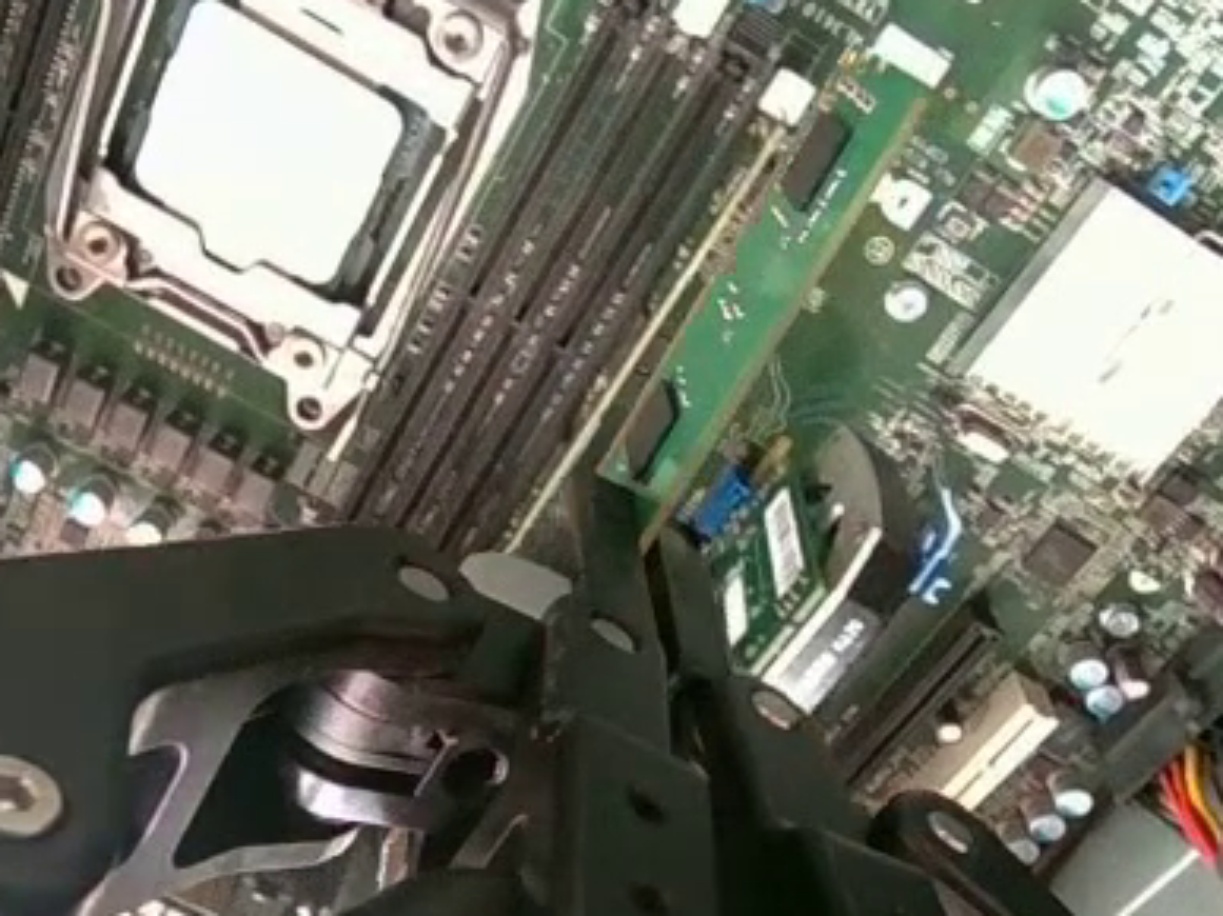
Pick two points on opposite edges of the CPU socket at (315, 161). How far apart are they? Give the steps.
Real span ~ 7.7 cm
Opposite edges: (81, 88), (470, 210)
Span in pixels = sqrt((470 - 81)**2 + (210 - 88)**2) = 408 px
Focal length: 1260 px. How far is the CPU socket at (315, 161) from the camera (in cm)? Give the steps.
Depth = focal length * real span / span in pixels = 1260 * 7.7 / 408 = 23.8 cm
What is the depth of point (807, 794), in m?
0.12
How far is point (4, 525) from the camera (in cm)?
29.3
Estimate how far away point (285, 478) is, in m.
0.28
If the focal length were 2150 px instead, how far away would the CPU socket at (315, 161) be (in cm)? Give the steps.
Depth = focal length * real span / span in pixels = 2150 * 7.7 / 408 = 40.6 cm
